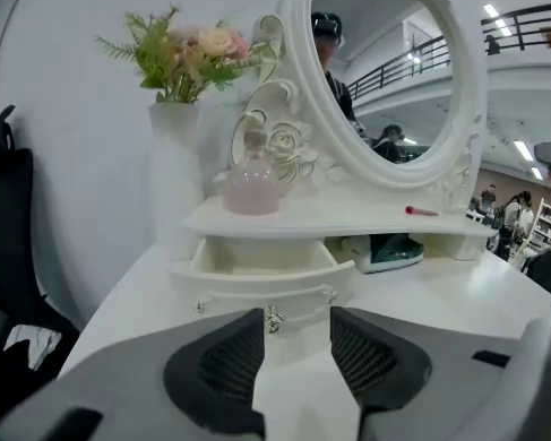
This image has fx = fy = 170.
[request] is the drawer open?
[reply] yes, the drawer is pulled open.
[request] What's the range from the camera to point 186,243 (centimeters)? Format: JSON
[reply] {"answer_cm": 26.2}
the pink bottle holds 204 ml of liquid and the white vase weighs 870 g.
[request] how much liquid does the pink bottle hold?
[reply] the pink bottle holds 204 ml of liquid.
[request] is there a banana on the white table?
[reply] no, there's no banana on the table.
[request] What's the camera depth reading for the drawer @ 261,266 (centimeters)? Format: JSON
[reply] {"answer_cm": 23.9}
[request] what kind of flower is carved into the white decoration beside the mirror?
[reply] rose
